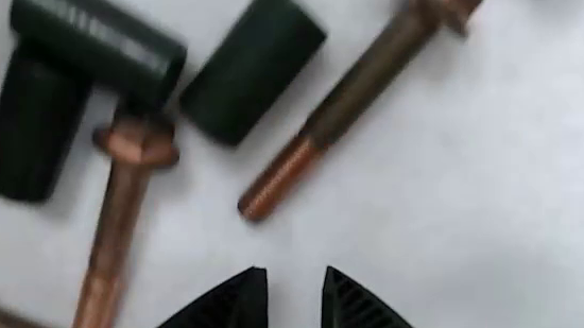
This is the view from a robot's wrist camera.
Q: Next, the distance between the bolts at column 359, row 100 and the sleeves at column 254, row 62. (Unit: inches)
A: 1.1 in
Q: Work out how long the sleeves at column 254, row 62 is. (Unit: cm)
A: 3.8 cm
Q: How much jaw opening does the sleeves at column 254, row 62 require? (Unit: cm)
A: 1.8 cm
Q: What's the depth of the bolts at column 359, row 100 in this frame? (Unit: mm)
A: 123 mm
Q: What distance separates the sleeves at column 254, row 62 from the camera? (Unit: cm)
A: 11.2 cm
